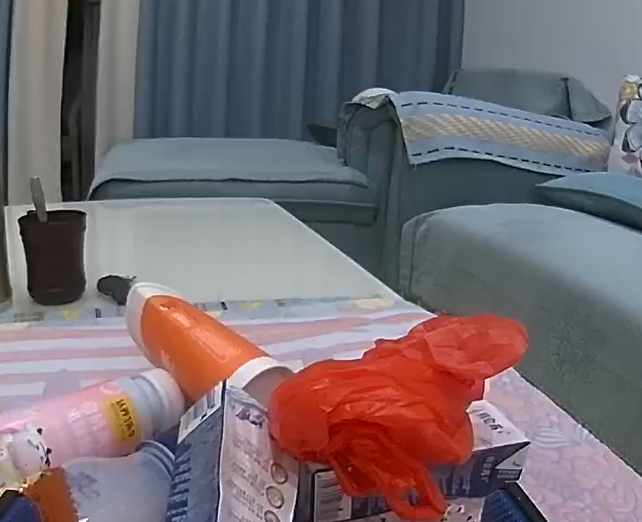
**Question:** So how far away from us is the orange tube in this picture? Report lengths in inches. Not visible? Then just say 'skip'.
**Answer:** roughly 12.6 inches

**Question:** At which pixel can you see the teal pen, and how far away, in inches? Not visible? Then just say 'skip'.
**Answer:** skip

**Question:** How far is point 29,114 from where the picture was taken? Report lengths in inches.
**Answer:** roughly 79.3 inches

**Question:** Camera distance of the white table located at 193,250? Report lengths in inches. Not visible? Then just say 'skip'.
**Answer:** roughly 30.8 inches

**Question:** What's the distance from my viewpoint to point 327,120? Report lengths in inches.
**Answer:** roughly 95.2 inches

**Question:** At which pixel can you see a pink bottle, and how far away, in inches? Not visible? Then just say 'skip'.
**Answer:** 48,434, 10.0 inches

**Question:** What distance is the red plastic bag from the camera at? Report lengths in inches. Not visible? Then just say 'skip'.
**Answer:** roughly 8.7 inches

